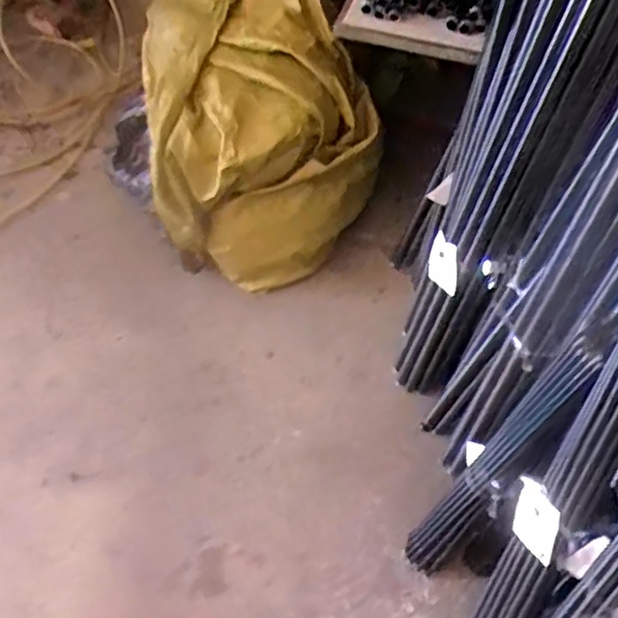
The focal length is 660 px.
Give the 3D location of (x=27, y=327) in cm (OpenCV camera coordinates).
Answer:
(-61.4, 4.1, 146.6)

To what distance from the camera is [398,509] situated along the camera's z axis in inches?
47.47

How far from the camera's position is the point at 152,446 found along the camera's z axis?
1.312m

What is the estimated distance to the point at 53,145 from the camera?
1690 millimetres

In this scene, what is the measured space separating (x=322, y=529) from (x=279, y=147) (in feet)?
2.372

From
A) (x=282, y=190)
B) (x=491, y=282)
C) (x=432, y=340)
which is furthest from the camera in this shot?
(x=282, y=190)

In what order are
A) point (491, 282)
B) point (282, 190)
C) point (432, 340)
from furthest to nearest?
point (282, 190)
point (432, 340)
point (491, 282)

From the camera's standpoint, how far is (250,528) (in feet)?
3.961

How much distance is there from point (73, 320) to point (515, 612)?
3.506ft

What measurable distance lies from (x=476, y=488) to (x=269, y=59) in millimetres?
876

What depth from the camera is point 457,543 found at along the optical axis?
112.1cm

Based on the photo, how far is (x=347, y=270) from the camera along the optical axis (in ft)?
4.628

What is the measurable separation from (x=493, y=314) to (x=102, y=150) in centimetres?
120.9

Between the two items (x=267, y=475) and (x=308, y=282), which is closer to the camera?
(x=267, y=475)

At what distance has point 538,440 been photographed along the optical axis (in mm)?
904

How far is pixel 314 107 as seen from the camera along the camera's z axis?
1.279 meters

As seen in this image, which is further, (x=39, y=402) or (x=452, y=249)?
(x=39, y=402)

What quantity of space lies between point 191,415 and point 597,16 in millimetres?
987

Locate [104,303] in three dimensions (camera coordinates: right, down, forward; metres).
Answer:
(-0.456, -0.012, 1.497)

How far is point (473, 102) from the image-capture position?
1.014 meters

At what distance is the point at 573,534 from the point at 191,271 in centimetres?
91.6

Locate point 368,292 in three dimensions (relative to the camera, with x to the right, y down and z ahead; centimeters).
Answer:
(12.5, -3.4, 136.1)

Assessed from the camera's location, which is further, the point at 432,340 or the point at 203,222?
the point at 203,222
